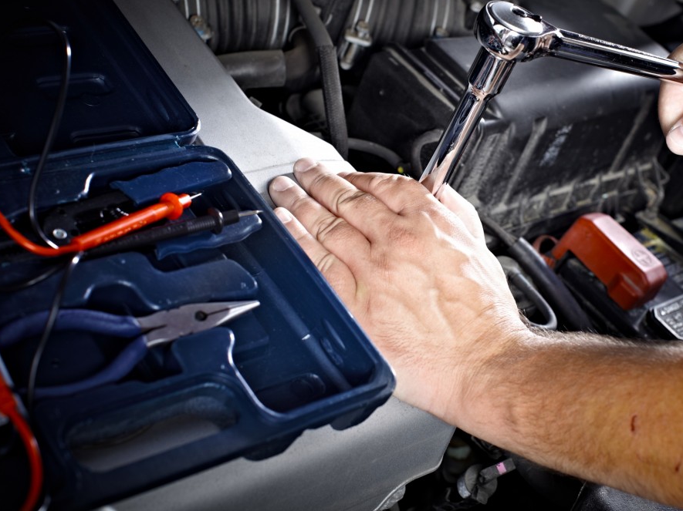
Measured end to end, the needle nose pliers are approximately 0.141 m.
From where the picture was taken, the black test lead wire seen at (51, 132) is about 0.668 m away.
The camera's distance to the black plastic engine cover seen at (530, 120) comes out to 0.965 m.
